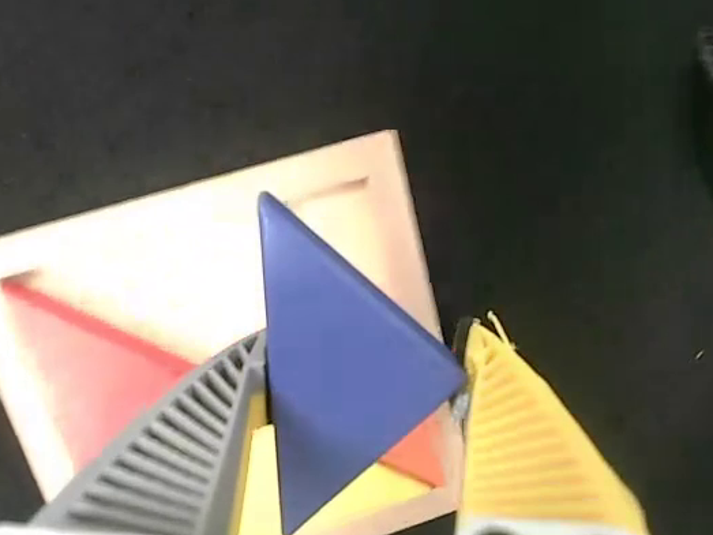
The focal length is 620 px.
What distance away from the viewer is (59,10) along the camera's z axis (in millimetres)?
156

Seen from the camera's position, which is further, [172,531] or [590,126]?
[590,126]

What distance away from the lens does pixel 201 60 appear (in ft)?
0.539

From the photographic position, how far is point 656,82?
191 mm

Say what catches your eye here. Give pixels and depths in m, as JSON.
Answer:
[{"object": "dark blue triangle", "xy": [330, 370], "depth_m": 0.115}, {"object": "red triangle", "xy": [85, 358], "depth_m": 0.168}, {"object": "tray", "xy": [167, 204], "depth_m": 0.167}]

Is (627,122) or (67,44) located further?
(627,122)

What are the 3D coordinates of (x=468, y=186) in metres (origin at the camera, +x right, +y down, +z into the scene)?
(0.033, -0.024, 0.185)

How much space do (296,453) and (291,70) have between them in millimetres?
102

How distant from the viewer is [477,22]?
176mm

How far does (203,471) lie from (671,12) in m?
0.184

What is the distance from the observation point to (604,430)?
210mm

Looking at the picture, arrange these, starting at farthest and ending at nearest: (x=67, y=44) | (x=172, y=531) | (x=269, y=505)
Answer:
1. (x=269, y=505)
2. (x=67, y=44)
3. (x=172, y=531)

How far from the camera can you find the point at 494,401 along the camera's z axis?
10.6cm

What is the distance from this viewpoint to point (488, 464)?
0.092m

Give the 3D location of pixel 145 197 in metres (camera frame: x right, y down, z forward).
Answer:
(-0.058, -0.019, 0.167)

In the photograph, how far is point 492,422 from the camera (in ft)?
0.333

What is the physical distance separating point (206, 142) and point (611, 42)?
0.121m

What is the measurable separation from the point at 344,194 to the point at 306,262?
0.239 ft
